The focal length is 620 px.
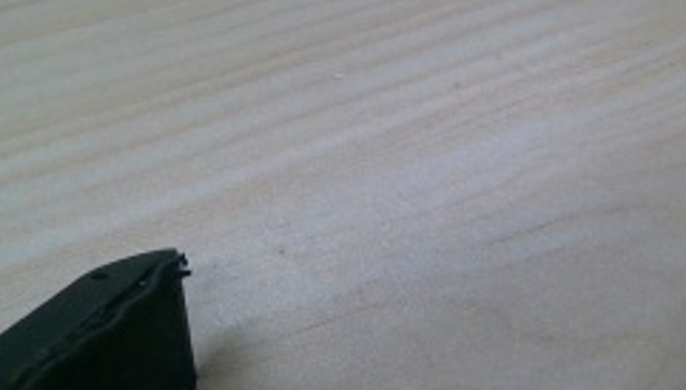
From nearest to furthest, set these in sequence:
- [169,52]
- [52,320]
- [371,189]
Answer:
[52,320]
[371,189]
[169,52]

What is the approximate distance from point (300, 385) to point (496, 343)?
0.03m

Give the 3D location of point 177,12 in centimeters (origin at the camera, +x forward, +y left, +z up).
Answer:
(14.2, 3.4, 3.9)

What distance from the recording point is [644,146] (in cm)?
11.0

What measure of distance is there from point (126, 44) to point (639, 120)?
0.346ft

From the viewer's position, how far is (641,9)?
12.7cm

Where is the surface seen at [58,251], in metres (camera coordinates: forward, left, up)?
(0.115, 0.049, -0.010)

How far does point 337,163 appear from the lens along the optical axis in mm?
117

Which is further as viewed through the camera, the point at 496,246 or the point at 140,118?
the point at 140,118

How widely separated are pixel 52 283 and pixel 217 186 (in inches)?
1.25

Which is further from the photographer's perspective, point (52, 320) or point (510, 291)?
point (510, 291)

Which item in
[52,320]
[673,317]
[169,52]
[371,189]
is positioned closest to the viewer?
[52,320]

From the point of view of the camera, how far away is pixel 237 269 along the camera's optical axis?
109 mm

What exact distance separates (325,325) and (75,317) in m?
0.04

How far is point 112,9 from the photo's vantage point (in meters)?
0.14

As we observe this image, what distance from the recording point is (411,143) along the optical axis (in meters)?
0.12

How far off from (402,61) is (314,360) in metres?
0.06

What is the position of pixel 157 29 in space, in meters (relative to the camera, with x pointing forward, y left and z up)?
(0.140, 0.038, 0.034)

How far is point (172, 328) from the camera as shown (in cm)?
8.5

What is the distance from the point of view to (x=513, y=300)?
99 mm

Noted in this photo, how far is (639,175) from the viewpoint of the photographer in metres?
0.11

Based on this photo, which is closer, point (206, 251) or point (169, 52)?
point (206, 251)

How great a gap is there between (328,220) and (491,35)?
0.174 feet
